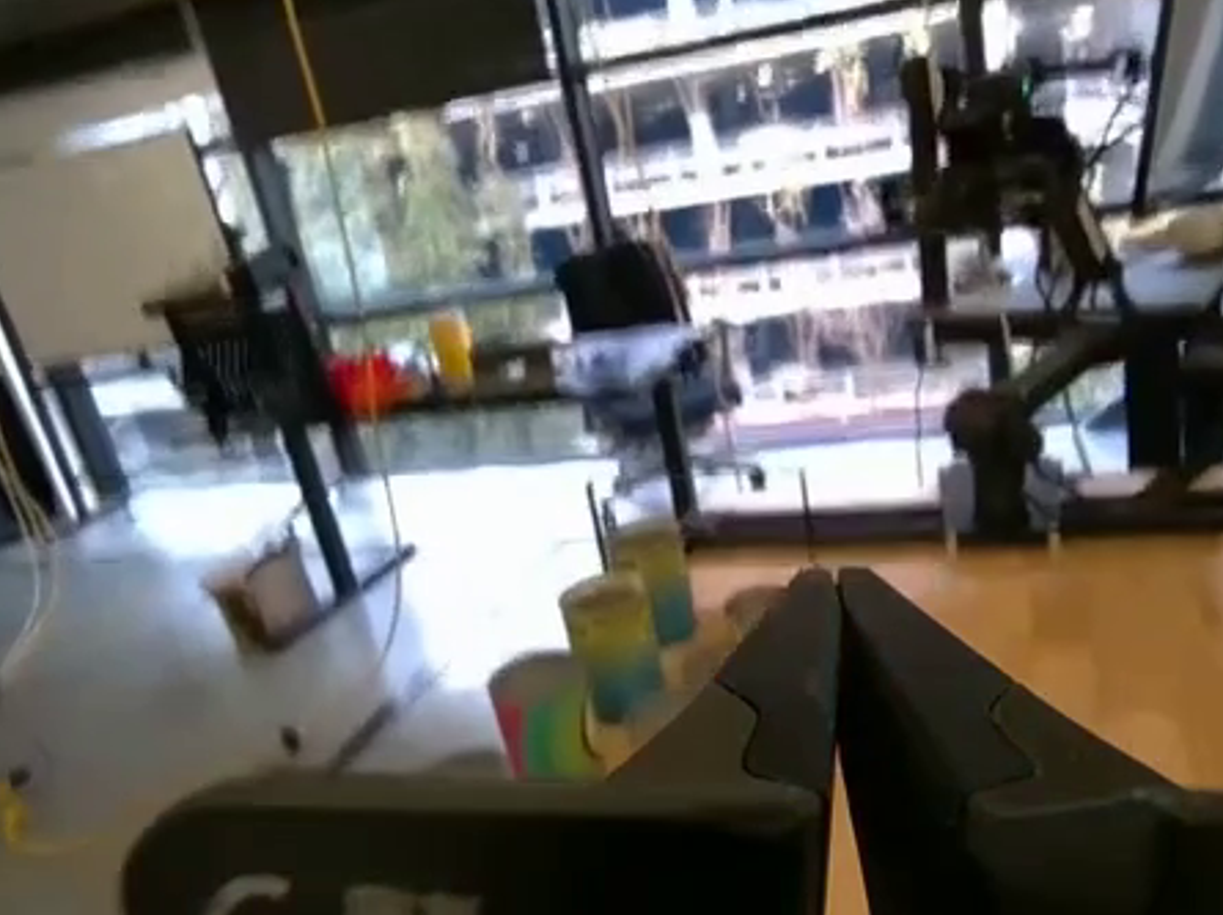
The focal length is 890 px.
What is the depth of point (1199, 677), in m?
0.695
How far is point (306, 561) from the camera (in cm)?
341.2
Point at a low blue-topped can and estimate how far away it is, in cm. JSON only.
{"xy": [647, 550], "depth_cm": 75.0}
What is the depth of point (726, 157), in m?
3.668
